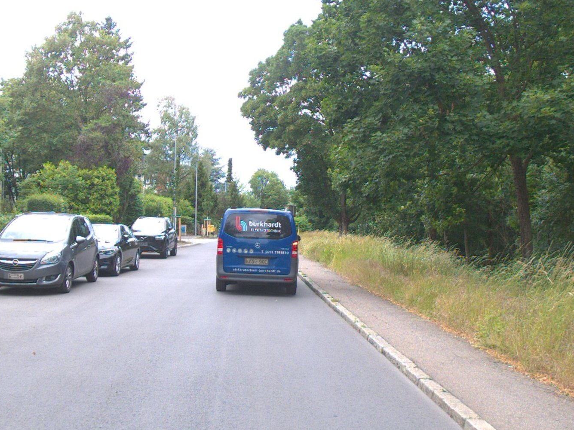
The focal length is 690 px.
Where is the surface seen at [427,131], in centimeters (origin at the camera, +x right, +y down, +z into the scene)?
(300, -171, 1503)

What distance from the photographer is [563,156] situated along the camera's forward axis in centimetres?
1679

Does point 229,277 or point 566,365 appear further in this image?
point 229,277

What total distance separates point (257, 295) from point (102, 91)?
32.8m

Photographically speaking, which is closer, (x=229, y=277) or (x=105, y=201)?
(x=229, y=277)

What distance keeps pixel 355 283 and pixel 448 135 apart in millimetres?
5571

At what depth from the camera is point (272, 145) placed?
174 ft

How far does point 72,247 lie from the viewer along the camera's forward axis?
1446 cm

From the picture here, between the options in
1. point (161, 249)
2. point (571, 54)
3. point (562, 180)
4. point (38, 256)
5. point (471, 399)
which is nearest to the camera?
point (471, 399)

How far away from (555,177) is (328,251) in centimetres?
828

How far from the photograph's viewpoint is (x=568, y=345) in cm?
744

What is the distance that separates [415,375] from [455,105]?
9.04 metres

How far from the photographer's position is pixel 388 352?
8553 millimetres

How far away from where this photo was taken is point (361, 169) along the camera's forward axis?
1875 cm

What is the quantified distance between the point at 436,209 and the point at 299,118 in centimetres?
3122

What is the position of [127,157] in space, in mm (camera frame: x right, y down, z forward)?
(-10591, -3631, 45573)

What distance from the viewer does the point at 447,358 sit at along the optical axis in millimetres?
8058

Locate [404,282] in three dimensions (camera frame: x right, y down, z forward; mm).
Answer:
(2489, 1381, 14862)

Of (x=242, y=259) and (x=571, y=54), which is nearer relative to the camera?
(x=242, y=259)

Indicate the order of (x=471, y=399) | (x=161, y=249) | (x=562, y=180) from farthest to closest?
(x=161, y=249), (x=562, y=180), (x=471, y=399)

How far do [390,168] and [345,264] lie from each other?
5.53m

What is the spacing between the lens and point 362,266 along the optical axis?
18717 mm

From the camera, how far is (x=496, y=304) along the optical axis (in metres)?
9.80
